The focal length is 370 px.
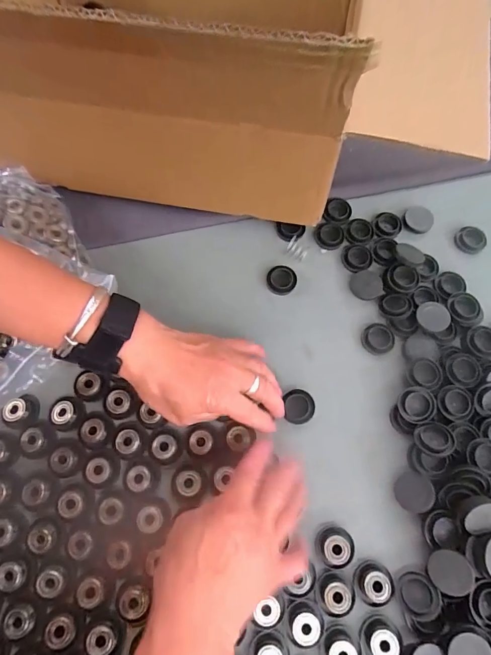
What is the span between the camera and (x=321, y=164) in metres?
0.32

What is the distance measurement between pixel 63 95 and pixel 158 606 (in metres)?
0.37

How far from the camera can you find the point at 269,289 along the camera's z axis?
1.301 feet

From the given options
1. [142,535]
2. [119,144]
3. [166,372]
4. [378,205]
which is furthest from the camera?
[378,205]

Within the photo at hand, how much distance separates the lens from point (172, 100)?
269 mm

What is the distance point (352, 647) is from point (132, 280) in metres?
0.38

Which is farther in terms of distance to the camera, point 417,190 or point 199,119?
point 417,190

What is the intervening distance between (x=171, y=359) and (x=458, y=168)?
16.54 inches

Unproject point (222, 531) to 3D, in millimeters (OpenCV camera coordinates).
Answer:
(-15, 133, 241)

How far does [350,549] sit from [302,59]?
1.161 feet

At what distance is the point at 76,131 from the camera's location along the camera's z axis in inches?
13.46

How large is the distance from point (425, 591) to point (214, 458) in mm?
205

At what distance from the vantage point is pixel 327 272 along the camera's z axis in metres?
0.41

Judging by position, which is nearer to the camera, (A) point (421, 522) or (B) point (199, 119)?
(B) point (199, 119)

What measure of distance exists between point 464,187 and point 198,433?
418 millimetres

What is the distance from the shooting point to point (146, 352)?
0.28 meters

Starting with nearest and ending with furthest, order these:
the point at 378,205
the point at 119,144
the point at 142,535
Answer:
the point at 142,535
the point at 119,144
the point at 378,205

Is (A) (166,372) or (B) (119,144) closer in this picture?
(A) (166,372)

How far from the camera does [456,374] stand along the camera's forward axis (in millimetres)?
356

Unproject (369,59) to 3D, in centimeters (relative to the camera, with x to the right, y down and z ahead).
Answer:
(6.2, -13.5, 18.6)

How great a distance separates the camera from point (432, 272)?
0.40m

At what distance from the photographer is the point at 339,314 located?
0.39 meters

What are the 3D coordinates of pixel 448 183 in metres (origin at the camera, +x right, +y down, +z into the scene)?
(0.246, -0.174, 0.447)
